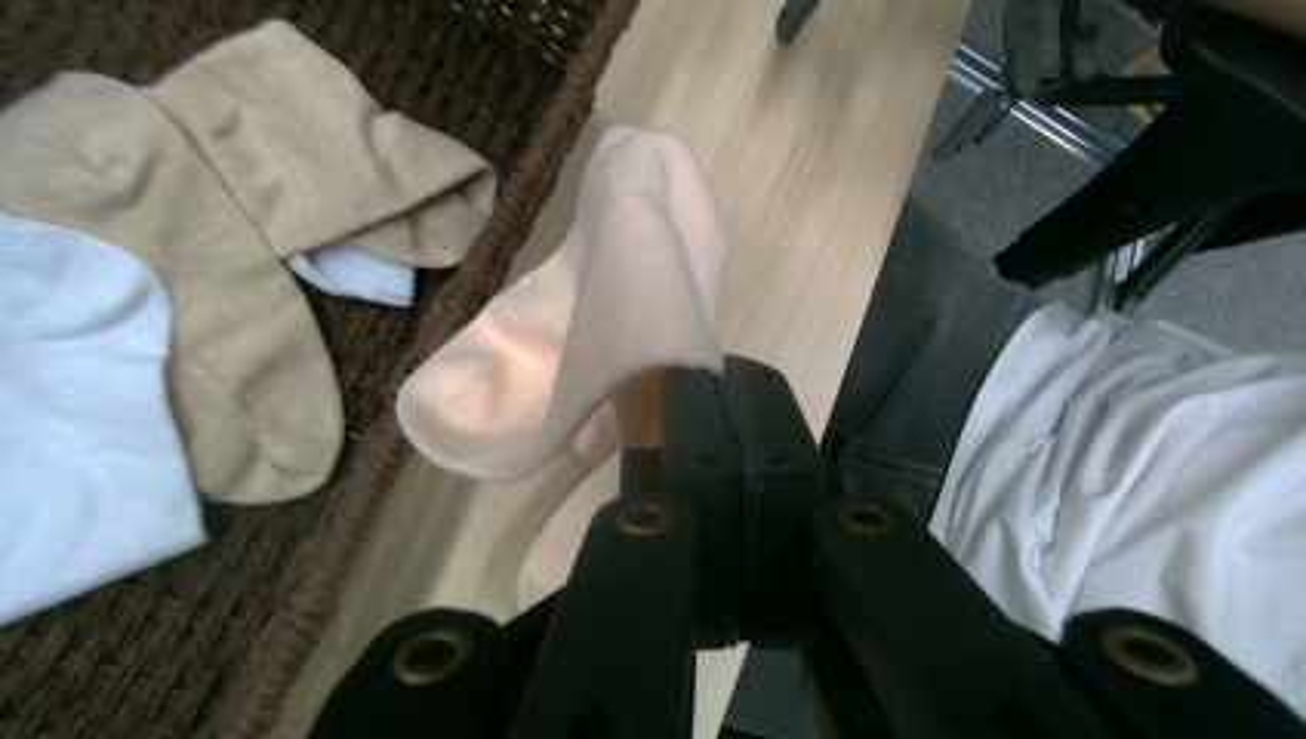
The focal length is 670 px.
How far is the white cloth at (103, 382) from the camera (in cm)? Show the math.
True span ≈ 11.7 cm
Opposite edges: (103, 241), (103, 583)
Span in the image = 583 − 241 = 342 px
Depth = focal length × true span ÷ span in the image = 670 × 11.7 ÷ 342 = 22.9 cm
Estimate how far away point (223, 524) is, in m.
0.25
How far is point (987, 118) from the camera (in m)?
0.29
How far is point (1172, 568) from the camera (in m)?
0.32
